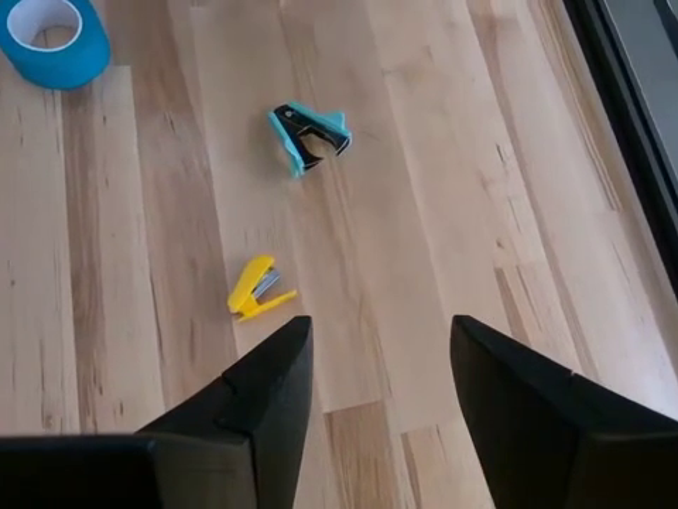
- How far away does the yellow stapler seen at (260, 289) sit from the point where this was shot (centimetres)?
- Around 27.5 centimetres
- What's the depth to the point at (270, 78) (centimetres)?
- Around 33.1 centimetres
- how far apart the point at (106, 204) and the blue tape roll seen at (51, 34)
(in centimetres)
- Around 13.1 centimetres
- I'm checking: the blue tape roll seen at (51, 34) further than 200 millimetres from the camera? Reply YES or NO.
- YES
